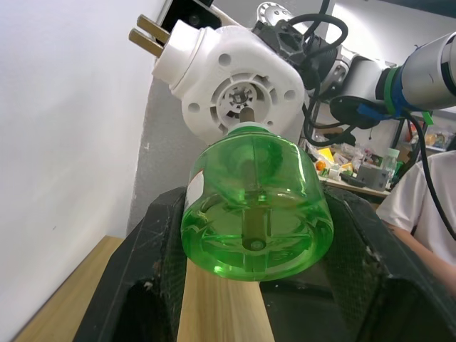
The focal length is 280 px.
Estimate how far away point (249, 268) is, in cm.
8.3
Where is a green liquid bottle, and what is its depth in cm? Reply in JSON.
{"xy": [257, 222], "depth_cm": 7.2}
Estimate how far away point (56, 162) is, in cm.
30.3
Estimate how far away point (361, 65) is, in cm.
29.7
